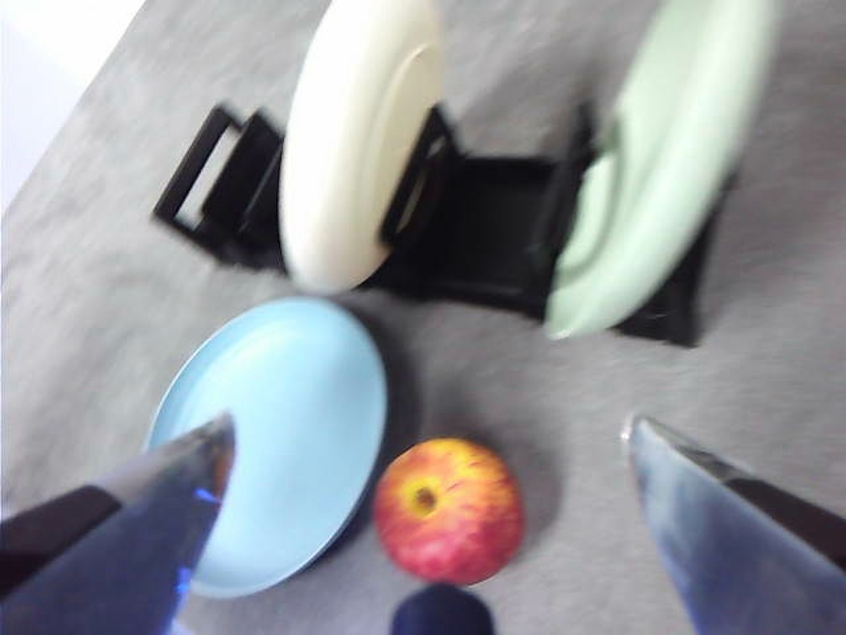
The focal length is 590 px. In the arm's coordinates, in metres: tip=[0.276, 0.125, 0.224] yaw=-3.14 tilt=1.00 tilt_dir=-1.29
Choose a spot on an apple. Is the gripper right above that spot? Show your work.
Apple: at (448, 508)
Going straight down, the gripper lands at: (594, 582)
Error right in the image ≈ -0.053 m
Error up in the image ≈ 0.024 m
Image right, in the arm's axes = (cos(yaw), sin(yaw)) = (cos(-3.14), sin(-3.14)) = (-1.000, -0.002)
Image up, in the arm's axes = (-sin(yaw), cos(yaw)) = (0.002, -1.000)
Move = error right × image right + error up × image up = -0.053 × (-1.000, -0.002) + 0.024 × (0.002, -1.000) = (0.053, -0.024) m
Target = tip + move = (0.276, 0.125) + (0.053, -0.024) = (0.329, 0.101) m
Length of the move = √(0.053² + (-0.024)²) = 0.058 m
Lined up (within 0.02 m)? 0.058 ≥ 0.02, so no
